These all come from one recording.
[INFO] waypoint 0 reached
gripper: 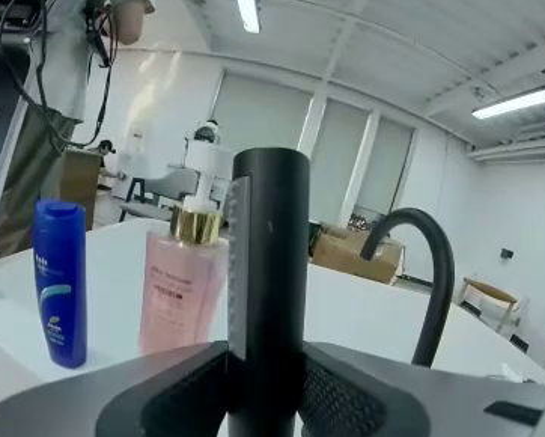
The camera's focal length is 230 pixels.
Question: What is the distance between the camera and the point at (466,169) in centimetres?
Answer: 357 cm

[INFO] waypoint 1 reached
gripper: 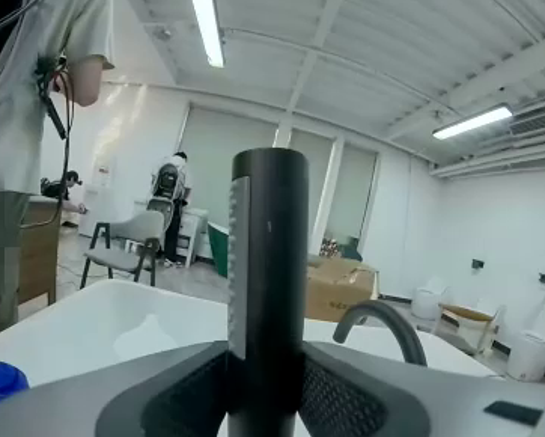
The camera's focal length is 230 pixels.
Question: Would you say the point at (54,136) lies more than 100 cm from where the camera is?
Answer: yep

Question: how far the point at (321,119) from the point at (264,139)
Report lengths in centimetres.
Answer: 105 cm

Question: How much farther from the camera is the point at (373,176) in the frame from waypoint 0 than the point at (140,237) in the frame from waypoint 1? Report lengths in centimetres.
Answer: 219 cm

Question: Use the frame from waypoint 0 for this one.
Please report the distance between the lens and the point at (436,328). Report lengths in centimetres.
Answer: 21 cm

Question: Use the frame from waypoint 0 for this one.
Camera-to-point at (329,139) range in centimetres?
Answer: 374 cm

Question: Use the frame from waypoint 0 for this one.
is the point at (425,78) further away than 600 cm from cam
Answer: nope

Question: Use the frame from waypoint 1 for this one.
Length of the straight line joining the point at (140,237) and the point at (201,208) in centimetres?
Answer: 207 cm

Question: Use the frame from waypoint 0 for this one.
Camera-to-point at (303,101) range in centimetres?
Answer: 363 cm

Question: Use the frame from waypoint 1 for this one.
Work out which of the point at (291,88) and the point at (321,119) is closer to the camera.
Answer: the point at (291,88)

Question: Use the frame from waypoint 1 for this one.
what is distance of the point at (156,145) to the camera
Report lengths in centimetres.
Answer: 341 cm

